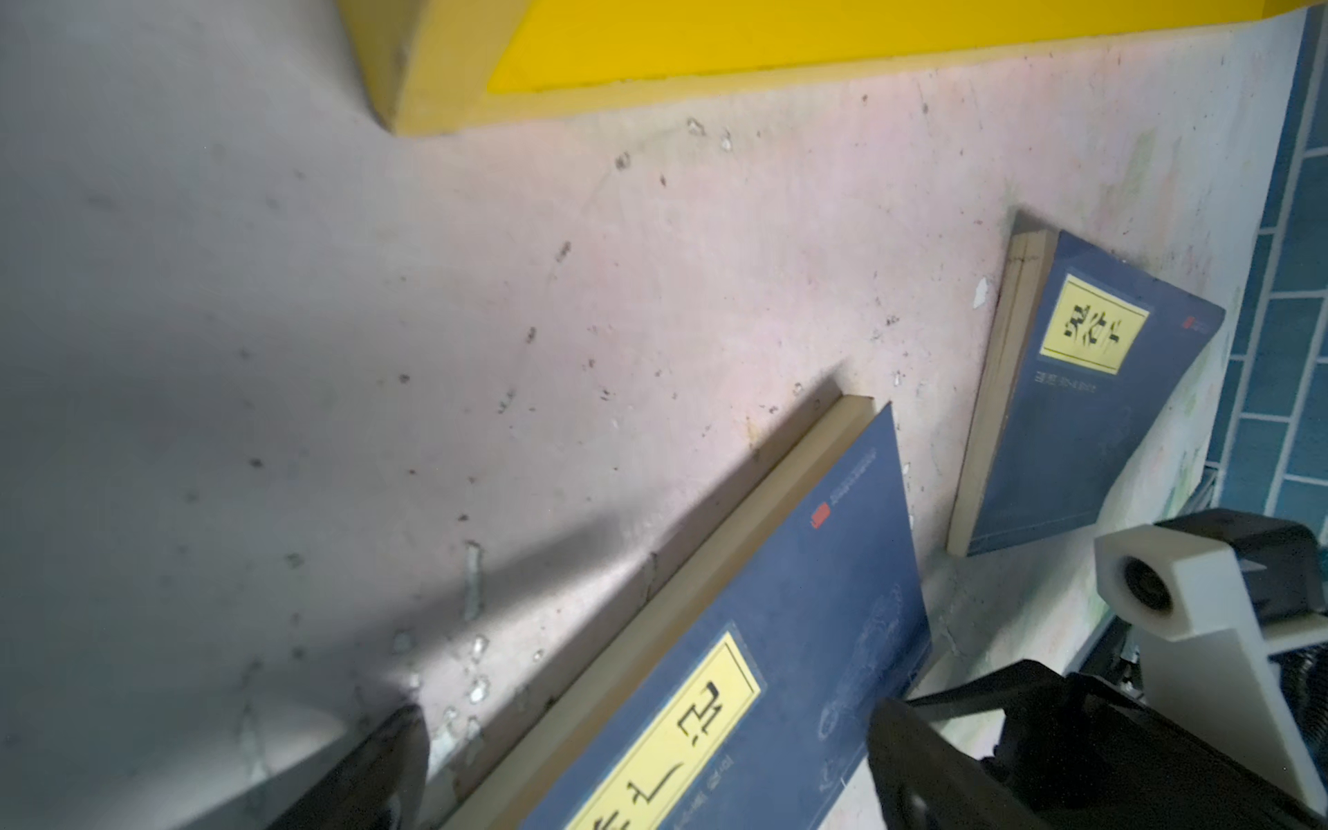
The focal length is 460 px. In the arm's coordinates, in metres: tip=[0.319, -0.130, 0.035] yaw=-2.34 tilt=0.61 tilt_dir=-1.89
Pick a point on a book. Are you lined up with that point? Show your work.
Book: at (1100, 335)
Where the gripper would land, going straight down: (582, 650)
Offset right in the image ≈ 0.259 m
Offset up in the image ≈ 0.074 m
Image right, in the arm's axes = (cos(yaw), sin(yaw)) = (cos(-2.34), sin(-2.34)) = (-0.696, -0.718)
Image up, in the arm's axes = (-sin(yaw), cos(yaw)) = (0.718, -0.696)
Move = offset right × image right + offset up × image up = 0.259 × (-0.696, -0.718) + 0.074 × (0.718, -0.696) = (-0.127, -0.237) m
Target = tip + move = (0.319, -0.130) + (-0.127, -0.237) = (0.192, -0.367) m
Distance to move = √((-0.127)² + (-0.237)²) = 0.269 m
Lined up (within 0.02 m)? 0.269 ≥ 0.02, so no
